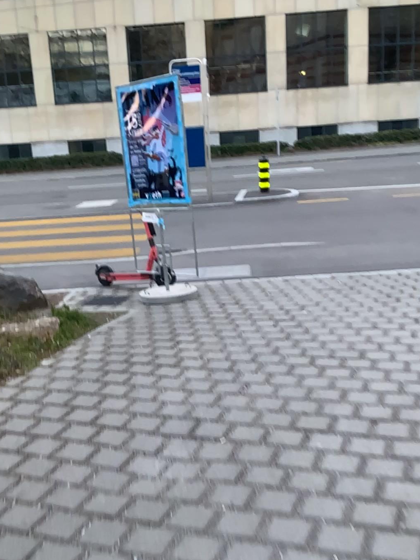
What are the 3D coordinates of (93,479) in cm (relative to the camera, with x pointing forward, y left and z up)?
(305, 55, -93)

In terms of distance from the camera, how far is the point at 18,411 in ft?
12.7

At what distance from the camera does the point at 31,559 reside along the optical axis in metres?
2.46

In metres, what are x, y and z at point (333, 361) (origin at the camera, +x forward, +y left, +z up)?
(4.46, -0.83, -0.55)

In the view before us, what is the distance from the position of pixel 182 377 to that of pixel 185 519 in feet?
5.65

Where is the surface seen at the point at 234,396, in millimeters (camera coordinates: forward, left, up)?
(3995, -150, -702)

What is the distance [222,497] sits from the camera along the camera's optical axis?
283 centimetres

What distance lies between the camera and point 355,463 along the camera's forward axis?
10.0 feet

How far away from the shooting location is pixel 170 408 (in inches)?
152

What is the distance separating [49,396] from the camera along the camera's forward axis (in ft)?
13.6

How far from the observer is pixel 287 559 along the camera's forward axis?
238 cm

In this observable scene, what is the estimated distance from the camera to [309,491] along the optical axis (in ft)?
9.31

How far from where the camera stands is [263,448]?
10.7 feet
